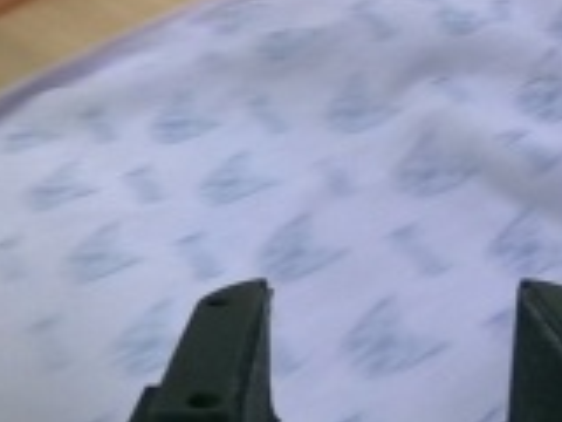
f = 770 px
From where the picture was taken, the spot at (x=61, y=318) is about 27.7 cm away.
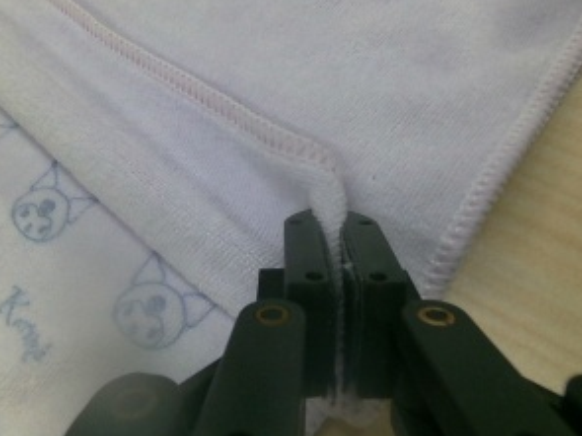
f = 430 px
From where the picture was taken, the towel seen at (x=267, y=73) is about 14.9 cm away.
